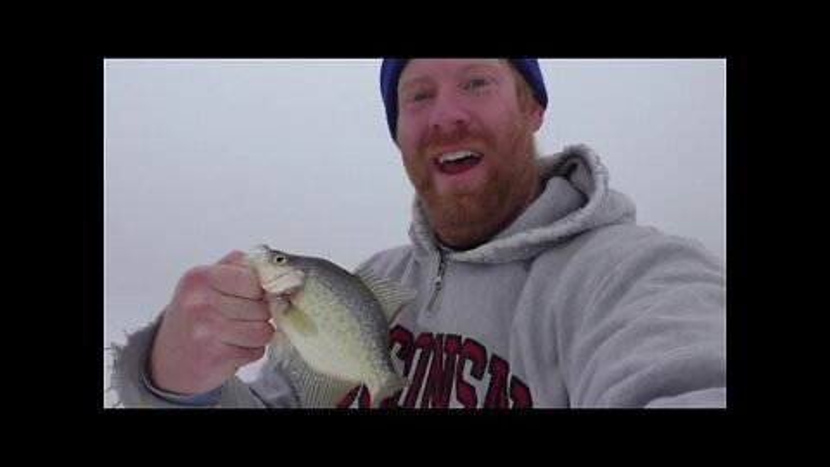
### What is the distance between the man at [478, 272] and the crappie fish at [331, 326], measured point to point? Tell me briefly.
Roughly 0.194 m in a straight line.

